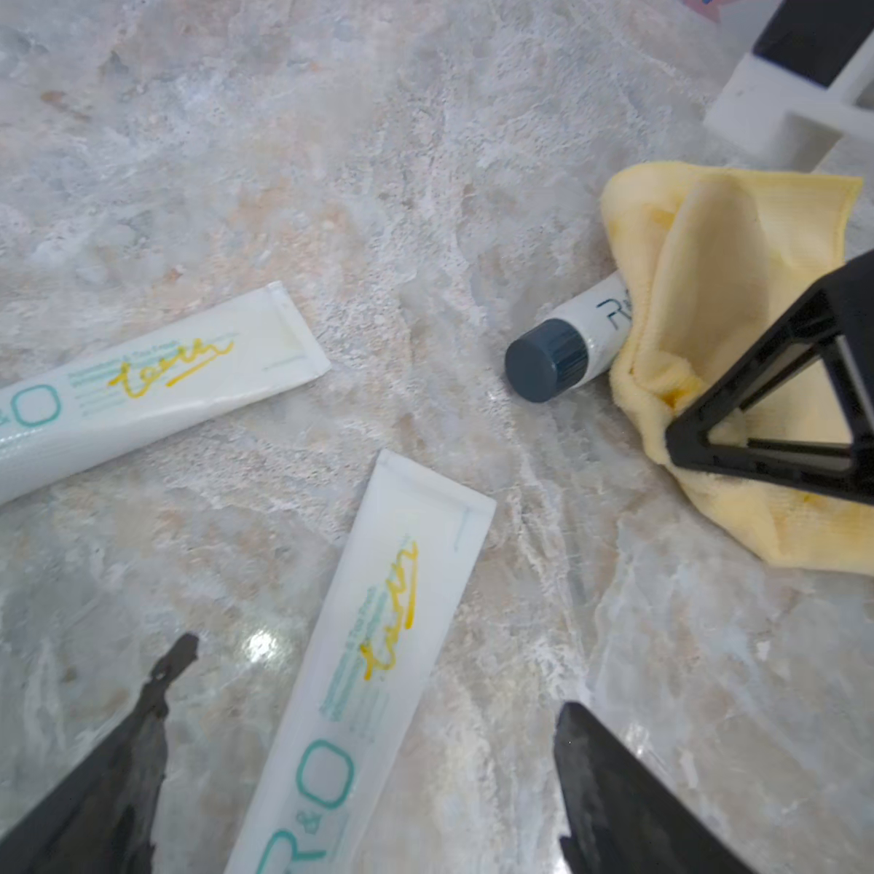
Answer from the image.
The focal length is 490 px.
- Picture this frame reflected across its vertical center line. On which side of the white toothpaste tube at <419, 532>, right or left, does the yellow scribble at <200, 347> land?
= right
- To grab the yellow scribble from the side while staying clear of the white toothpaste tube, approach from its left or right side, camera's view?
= left
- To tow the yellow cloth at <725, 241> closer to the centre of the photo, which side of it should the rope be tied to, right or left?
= left
